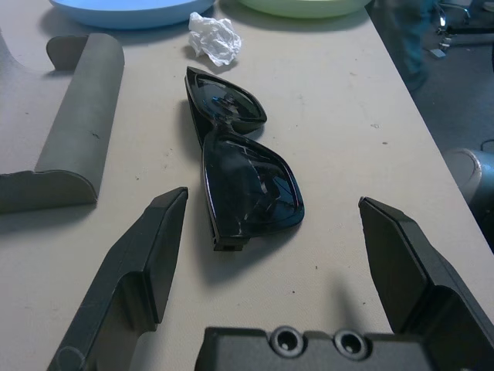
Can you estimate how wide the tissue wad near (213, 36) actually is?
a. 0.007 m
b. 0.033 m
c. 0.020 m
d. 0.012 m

b

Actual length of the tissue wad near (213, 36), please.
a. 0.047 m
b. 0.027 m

a

